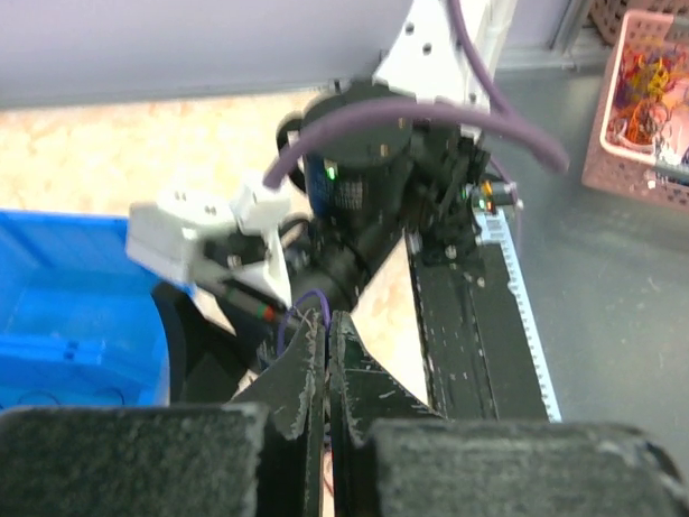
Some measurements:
What's the camera depth reading for the surface at (21, 398)? Roughly is fine. Answer: ~52 cm
What's the camera depth reading for the surface at (94, 223)? Roughly is fine. Answer: ~51 cm
What's the camera depth reading for the surface at (275, 269)? Roughly is fine. Answer: ~24 cm
What's the camera depth reading for the surface at (312, 256)? Roughly is fine. Answer: ~28 cm
What's the camera depth reading for the surface at (478, 384)? Roughly is fine. Answer: ~53 cm
